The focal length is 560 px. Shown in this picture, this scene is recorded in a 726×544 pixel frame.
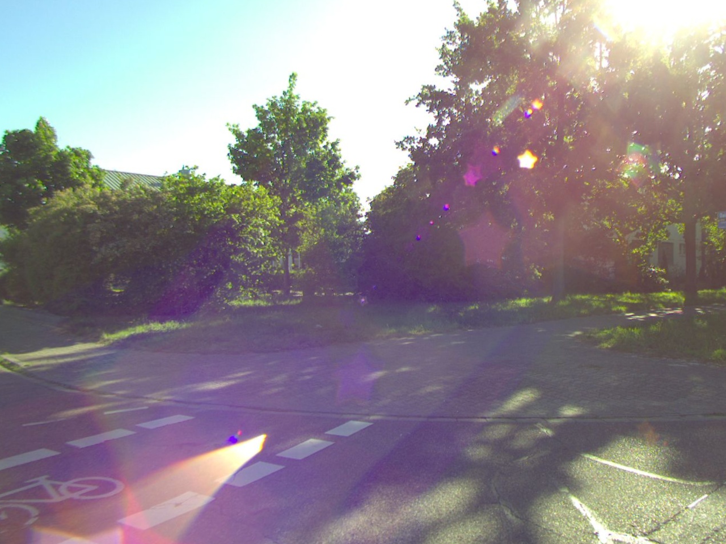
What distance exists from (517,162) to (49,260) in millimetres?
13920

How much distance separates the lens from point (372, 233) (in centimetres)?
2353

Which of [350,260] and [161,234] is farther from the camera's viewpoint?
[350,260]

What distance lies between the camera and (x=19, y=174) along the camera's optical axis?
65.4 feet

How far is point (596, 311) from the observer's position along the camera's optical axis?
685 inches

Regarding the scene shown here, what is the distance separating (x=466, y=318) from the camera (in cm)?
1401

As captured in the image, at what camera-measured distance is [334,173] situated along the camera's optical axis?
2596 cm

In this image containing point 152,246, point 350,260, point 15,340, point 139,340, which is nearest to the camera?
point 139,340

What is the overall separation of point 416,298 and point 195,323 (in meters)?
9.76

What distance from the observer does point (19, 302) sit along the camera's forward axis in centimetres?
1919

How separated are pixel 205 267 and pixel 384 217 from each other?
30.5ft

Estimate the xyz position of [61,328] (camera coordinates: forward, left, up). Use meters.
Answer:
(13.31, 6.94, -1.25)

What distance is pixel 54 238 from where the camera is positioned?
14.1 metres

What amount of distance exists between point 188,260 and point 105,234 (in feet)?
7.49

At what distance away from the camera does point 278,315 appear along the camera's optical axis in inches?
555

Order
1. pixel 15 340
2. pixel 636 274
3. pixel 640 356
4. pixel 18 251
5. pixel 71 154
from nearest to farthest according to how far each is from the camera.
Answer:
pixel 640 356 → pixel 15 340 → pixel 18 251 → pixel 71 154 → pixel 636 274

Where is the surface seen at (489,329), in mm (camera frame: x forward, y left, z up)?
(12745, -2895, -1262)

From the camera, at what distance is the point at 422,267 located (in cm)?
2045

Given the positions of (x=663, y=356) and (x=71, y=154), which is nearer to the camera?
(x=663, y=356)

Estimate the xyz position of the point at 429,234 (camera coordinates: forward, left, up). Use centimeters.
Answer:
(2120, -252, 135)

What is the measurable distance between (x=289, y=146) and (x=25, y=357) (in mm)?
18310

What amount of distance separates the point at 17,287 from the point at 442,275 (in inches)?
555
